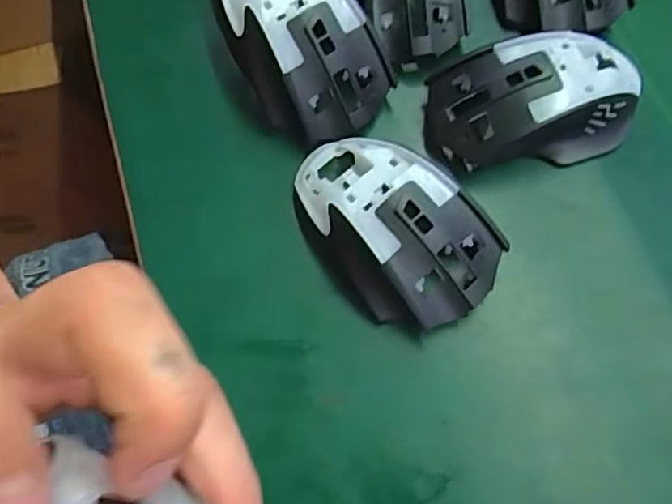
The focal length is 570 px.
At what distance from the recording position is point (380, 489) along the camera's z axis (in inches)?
10.30

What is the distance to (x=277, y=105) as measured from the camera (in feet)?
1.033

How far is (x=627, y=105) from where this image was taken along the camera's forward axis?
301 millimetres

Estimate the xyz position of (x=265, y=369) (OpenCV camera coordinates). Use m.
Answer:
(-0.035, 0.058, 0.284)

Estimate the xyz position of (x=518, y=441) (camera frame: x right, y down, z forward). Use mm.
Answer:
(84, 87, 264)

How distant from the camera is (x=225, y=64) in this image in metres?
0.357

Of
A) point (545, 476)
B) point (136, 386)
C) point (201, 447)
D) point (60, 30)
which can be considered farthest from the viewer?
point (60, 30)

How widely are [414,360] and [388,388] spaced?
19 millimetres

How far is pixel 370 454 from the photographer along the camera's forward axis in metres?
0.267

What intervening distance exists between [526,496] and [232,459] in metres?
0.161

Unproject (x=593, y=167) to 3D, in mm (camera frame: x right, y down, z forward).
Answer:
(137, -45, 305)

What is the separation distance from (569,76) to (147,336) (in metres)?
0.250

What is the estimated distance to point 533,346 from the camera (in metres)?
0.280

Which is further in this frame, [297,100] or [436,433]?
[297,100]

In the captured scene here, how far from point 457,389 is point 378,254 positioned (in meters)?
0.075

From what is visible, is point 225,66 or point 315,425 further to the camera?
point 225,66

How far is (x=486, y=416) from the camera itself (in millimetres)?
269

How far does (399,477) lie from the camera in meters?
0.263

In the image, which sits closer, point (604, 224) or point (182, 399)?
point (182, 399)

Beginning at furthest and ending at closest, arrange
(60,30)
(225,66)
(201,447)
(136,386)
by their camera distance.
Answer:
(60,30) > (225,66) > (201,447) > (136,386)

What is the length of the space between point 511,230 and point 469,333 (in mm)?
59

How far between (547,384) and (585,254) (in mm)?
70

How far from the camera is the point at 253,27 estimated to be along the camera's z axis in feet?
0.982
